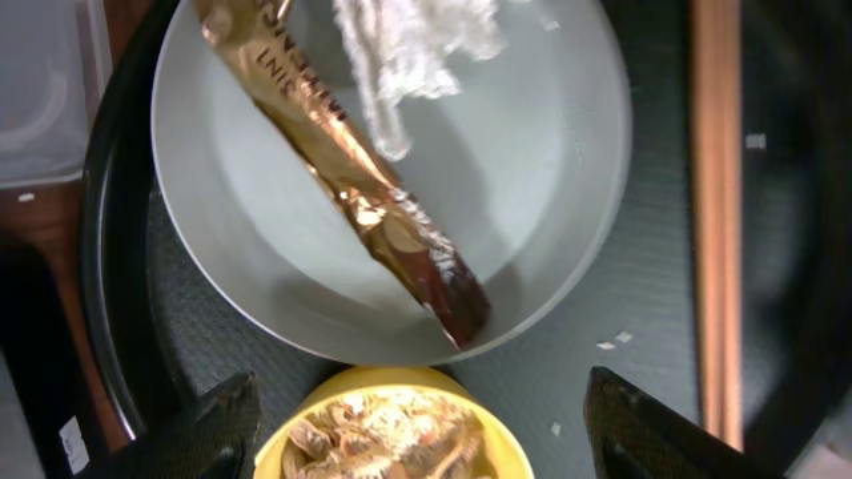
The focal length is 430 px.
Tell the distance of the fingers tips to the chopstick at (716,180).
19.3cm
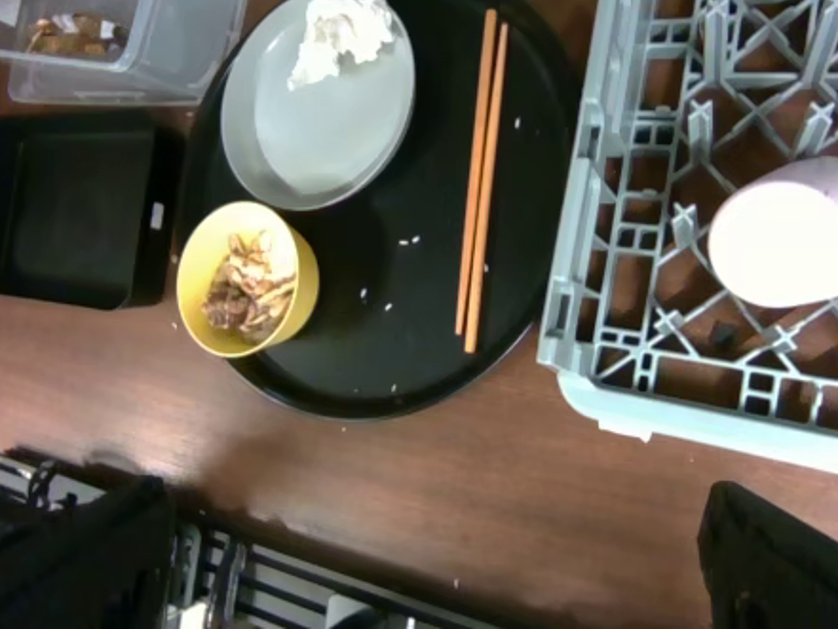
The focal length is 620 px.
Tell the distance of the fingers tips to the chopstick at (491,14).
43.9cm
